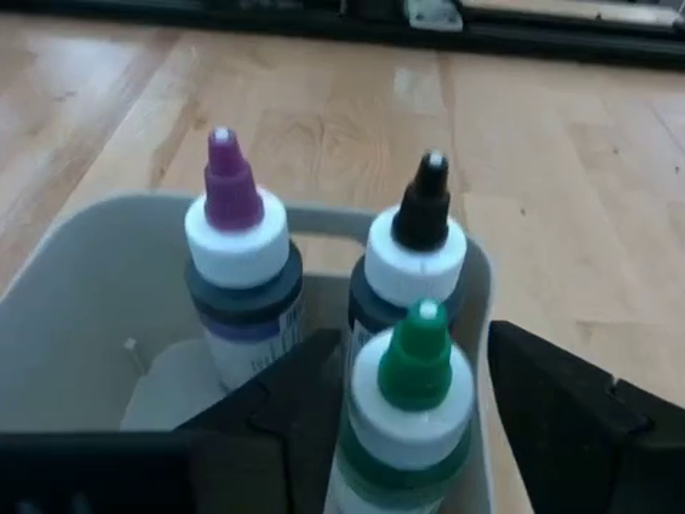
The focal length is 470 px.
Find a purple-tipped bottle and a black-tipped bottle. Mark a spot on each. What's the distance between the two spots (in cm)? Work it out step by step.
Purple-tipped bottle: at (240, 243), depth ≈ 11.8 cm
Black-tipped bottle: at (413, 257), depth ≈ 11.9 cm
Offset across the image ≈ 4.4 cm
Depth offset = 11.9 - 11.8 = 0.1 cm
Total distance = √(offset across the image² + depth offset²) = √(4.4² + 0.1²) = 4.4 cm
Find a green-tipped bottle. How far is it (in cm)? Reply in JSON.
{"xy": [410, 393], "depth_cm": 9.0}
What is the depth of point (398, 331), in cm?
8.7
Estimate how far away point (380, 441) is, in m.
0.096
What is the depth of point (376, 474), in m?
0.101
